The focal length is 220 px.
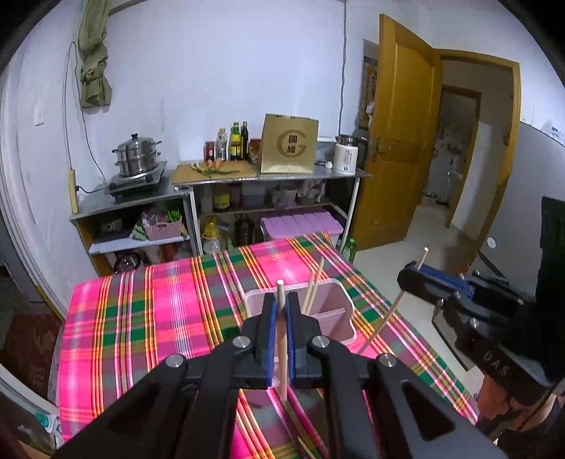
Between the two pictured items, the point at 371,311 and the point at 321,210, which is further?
the point at 321,210

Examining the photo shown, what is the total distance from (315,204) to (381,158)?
61.0cm

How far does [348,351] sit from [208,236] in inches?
54.52

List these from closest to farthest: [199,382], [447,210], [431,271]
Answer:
1. [199,382]
2. [431,271]
3. [447,210]

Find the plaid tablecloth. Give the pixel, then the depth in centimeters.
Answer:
(159, 318), 38.7 centimeters

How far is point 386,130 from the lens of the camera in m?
1.22

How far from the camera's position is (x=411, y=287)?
13.2cm

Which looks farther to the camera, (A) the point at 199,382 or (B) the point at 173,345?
(B) the point at 173,345

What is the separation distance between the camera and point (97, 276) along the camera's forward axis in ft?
3.31

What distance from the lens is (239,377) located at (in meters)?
0.07

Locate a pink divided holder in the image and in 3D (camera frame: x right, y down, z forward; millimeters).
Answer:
(344, 311), at (95, 101, 301)

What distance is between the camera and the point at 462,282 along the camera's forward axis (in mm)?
117

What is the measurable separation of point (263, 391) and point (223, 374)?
305mm

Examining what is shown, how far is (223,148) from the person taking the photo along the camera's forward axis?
1.31 m

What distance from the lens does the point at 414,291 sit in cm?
13.0

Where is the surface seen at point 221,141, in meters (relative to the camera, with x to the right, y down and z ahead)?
(-0.380, -0.661, 1.282)

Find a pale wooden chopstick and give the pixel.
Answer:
[281,339]

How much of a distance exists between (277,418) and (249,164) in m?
1.25

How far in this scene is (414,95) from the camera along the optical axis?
3.629 ft

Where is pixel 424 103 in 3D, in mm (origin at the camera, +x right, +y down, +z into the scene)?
(1150, -1108, 1167)
